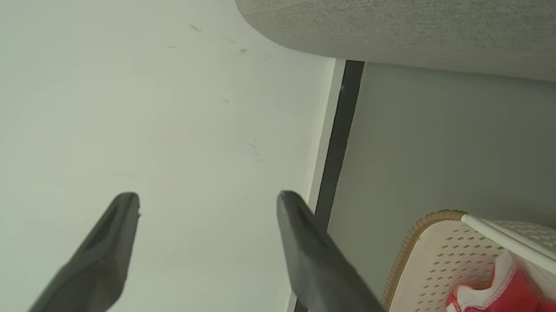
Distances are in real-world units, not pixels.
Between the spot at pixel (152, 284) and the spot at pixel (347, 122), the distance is 22 inches.
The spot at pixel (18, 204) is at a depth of 23 inches.
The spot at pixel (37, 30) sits 21 inches from the camera.
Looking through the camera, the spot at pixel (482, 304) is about 17 inches away.
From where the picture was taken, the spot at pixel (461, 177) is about 22 inches away.
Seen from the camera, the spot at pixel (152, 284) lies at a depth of 30 inches.
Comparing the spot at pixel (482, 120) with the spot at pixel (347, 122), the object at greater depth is the spot at pixel (347, 122).
